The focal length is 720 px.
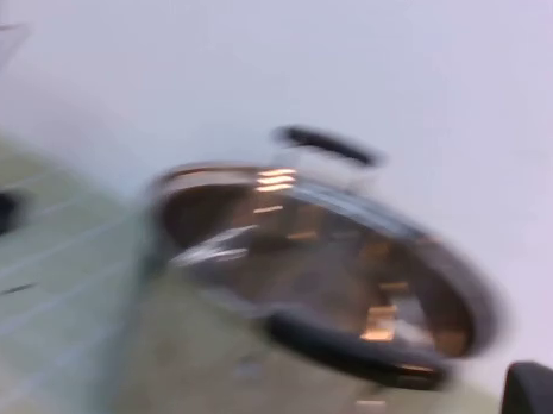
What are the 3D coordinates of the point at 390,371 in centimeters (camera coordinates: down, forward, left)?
(6.7, 29.2, -4.6)

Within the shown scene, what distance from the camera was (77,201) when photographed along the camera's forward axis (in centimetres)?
64.3

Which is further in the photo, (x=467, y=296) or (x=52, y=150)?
(x=52, y=150)

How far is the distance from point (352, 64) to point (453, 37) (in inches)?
3.28

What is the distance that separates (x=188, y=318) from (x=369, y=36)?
12.80 inches

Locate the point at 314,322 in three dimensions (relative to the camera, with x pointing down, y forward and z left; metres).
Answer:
(0.048, 0.299, -0.016)

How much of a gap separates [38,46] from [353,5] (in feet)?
1.073

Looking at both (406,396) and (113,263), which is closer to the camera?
(406,396)

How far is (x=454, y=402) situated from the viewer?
0.576 meters

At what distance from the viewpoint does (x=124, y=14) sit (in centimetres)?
66.6

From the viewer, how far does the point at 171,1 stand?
644 millimetres

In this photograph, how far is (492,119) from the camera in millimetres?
552

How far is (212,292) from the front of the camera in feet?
1.063

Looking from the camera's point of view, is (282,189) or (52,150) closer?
(282,189)

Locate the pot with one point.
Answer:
(295, 313)

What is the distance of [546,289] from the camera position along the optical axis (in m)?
0.572

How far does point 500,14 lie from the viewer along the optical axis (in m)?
0.528

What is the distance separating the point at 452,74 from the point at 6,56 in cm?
44.7
